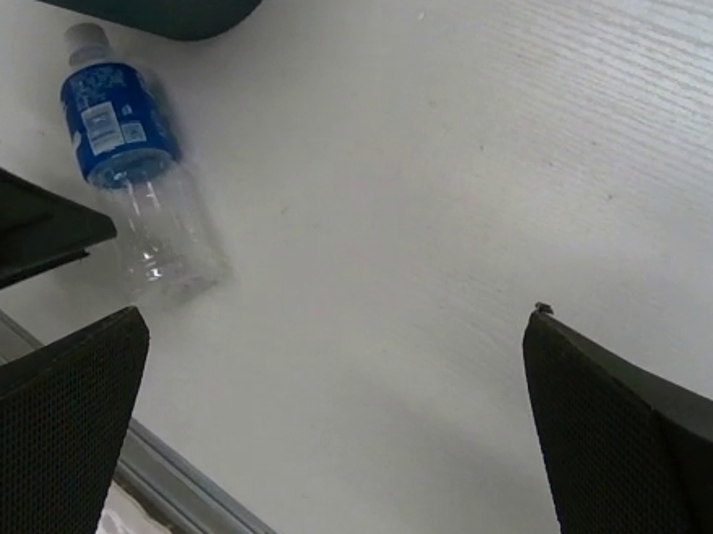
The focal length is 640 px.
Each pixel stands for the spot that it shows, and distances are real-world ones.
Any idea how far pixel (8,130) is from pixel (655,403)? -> approx. 23.1 in
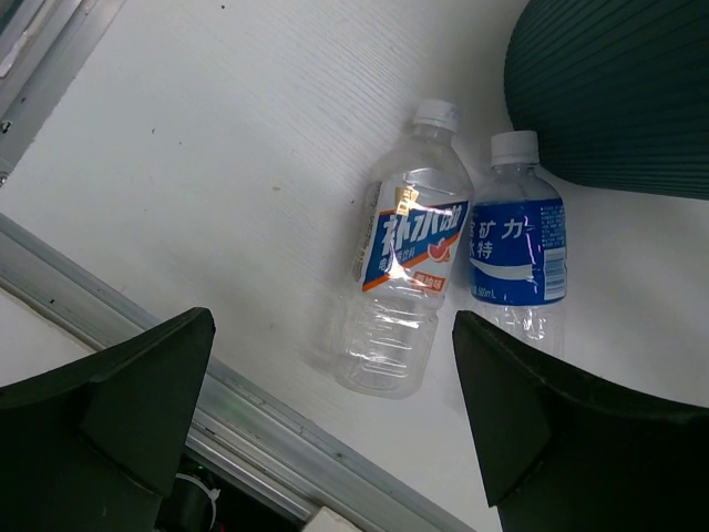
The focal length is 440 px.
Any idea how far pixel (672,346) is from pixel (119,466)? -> approx. 16.8 in
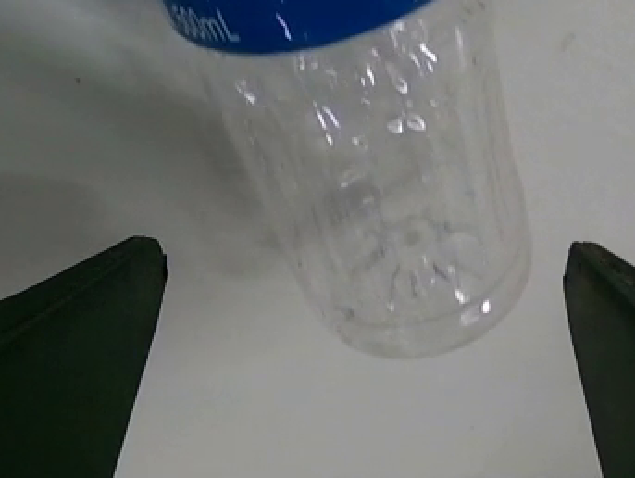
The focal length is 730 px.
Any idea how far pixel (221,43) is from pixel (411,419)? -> approx. 8.9 in
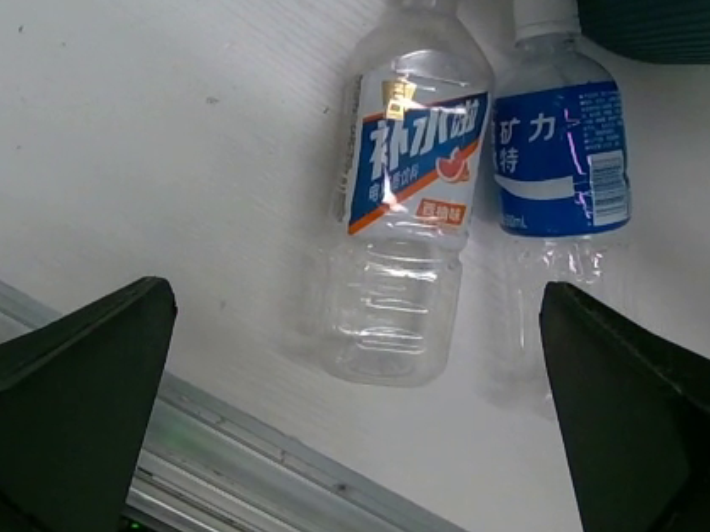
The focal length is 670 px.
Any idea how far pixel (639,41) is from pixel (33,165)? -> approx. 12.0 in
